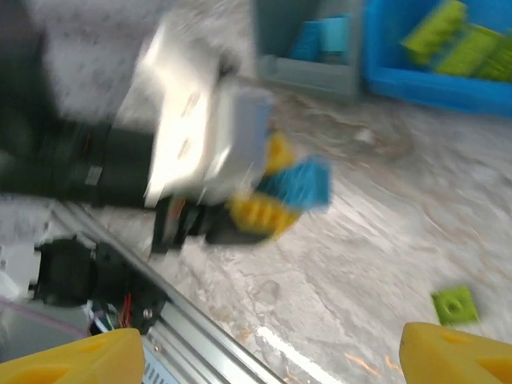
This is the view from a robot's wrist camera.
(1) Would the lime green lego seen at (444, 21) be cut away before the middle if you cropped the photo bit by bit from its right side?
Solution: yes
(2) Say the lime green lego seen at (444, 21) is blown rightward. Does it drift toward the edge or the middle of the image?
Solution: the edge
